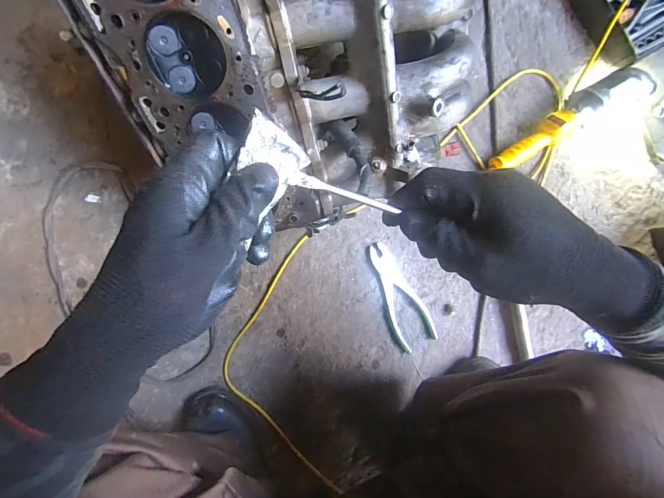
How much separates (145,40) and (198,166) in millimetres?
227

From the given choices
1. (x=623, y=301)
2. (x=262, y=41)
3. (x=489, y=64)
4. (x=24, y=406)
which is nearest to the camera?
(x=24, y=406)

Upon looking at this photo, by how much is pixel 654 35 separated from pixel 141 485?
3.347 feet

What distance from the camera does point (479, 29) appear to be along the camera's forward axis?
64.5 centimetres

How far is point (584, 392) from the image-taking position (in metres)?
0.24

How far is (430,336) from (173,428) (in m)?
0.47

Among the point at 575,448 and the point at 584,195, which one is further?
the point at 584,195

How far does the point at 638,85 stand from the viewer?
1.919ft

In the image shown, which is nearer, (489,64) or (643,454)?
(643,454)

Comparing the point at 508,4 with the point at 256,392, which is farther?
the point at 508,4

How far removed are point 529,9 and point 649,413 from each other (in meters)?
0.73

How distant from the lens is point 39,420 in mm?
150

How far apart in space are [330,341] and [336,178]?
0.958ft

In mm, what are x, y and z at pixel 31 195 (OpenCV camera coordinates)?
(-487, -86, 558)

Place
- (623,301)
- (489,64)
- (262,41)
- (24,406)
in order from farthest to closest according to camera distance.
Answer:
(489,64), (262,41), (623,301), (24,406)

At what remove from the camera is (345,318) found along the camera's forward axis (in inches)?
23.71

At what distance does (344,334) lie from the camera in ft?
1.98

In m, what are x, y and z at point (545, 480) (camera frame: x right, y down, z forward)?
(0.146, 0.159, 0.236)

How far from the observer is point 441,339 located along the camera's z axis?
2.042 ft

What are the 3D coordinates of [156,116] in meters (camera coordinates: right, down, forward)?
(-0.190, -0.143, 0.371)

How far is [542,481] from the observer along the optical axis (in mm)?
237

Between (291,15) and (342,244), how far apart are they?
354mm

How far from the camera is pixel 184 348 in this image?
0.58 metres
